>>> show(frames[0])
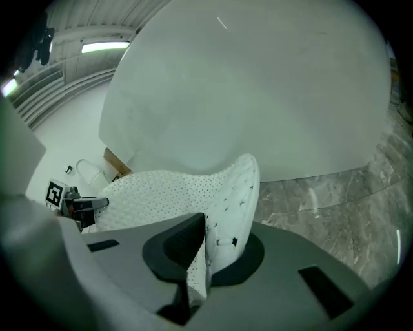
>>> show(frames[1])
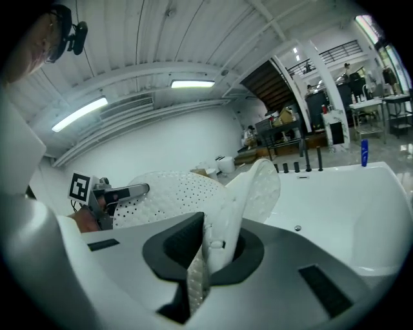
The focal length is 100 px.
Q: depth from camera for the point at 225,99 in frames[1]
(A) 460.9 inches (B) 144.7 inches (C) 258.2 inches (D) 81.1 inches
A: (B)
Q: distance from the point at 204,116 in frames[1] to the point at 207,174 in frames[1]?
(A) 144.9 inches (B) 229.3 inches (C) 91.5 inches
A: (C)
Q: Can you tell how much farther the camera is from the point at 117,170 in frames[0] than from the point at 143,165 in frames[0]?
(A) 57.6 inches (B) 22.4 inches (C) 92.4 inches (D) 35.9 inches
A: (A)
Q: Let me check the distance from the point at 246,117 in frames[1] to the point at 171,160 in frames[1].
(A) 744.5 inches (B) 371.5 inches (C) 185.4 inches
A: (C)
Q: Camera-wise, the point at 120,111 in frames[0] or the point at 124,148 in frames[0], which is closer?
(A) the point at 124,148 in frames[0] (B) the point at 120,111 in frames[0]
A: (B)
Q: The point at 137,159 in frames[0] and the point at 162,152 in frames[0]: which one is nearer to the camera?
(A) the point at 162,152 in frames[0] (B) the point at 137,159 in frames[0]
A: (A)
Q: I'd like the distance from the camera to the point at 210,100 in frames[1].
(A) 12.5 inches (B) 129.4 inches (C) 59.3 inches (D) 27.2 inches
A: (B)
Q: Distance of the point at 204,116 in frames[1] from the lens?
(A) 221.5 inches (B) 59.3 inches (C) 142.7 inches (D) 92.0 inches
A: (C)
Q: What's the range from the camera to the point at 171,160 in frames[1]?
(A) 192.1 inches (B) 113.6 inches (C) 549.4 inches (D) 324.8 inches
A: (B)
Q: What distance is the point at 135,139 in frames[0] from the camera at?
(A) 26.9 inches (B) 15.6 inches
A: (B)
